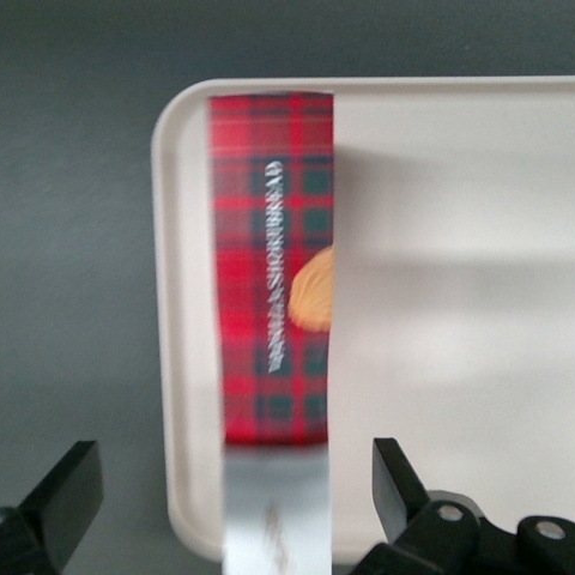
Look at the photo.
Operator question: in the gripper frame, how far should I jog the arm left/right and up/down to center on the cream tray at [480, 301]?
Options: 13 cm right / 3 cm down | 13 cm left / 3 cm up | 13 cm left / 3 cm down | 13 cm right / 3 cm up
13 cm right / 3 cm up

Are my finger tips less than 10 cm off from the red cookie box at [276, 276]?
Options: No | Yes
Yes

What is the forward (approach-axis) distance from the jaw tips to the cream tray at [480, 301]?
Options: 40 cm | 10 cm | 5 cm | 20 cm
10 cm

